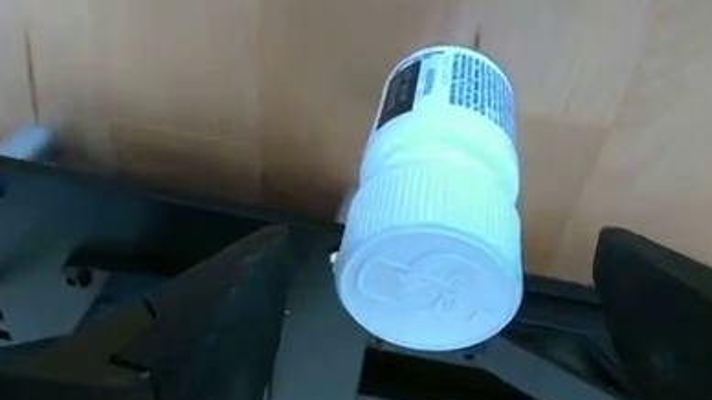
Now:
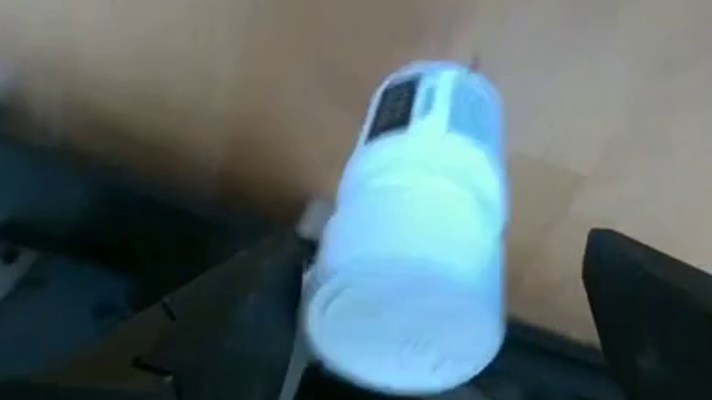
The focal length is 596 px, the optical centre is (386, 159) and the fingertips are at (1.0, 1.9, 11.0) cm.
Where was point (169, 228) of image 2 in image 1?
[221, 234]
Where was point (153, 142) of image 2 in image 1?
[197, 159]
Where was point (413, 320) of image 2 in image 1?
[436, 282]
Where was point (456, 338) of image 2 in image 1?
[476, 293]
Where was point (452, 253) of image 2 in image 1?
[460, 214]
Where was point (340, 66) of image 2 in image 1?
[352, 64]
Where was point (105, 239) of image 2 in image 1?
[165, 252]
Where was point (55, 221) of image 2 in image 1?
[120, 241]
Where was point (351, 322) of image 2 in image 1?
[380, 291]
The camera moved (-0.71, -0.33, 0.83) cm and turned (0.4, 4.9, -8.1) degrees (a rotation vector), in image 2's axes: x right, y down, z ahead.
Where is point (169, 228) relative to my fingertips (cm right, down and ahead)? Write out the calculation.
In image 1: (221, 234)
Lens distortion: small
Corrected for the turn = (221, 234) rotated by (-0.4, -4.9, 8.1) degrees = (155, 212)
Shift in y = 212 - 228 = -16 px
Pixels from centre = 212 - 159 = 53 px
Depth = (focal length * move down - pixels from centre * move ahead) / shift = (596 * (-0.33) - 53 * 0.83) / (-16) = (-196.68 - 43.99) / (-16) = -240.67 / (-16) = 15.0 cm
Right of the camera = (x - centre x) * depth / focal length = (169 - 386) * 15.0 / 596 = -5.5 cm
Down from the camera = (y - centre y) * depth / focal length = (228 - 159) * 15.0 / 596 = 1.7 cm
Offset = (right, down, depth) - fingertips = (-5.5, 1.7, 15.0) - (1.0, 1.9, 11.0) = (-6.5, -0.2, 4.0) cm
Would closing now pinch that exact spot? no
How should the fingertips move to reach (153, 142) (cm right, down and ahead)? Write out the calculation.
In image 1: (197, 159)
Lens distortion: small, but the point shifts too little to triangulate reliably
Depth by eye ~ 18.5 cm
Right of the camera = (x - centre x) * depth / focal length = (153 - 386) * 18.5 / 596 = -7.2 cm
Down from the camera = (y - centre y) * depth / focal length = (142 - 159) * 18.5 / 596 = -0.5 cm
Offset = (right, down, depth) - fingertips = (-7.2, -0.5, 18.5) - (1.0, 1.9, 11.0) = (-8.2, -2.4, 7.5) cm
Would closing now pinch that exact spot? no
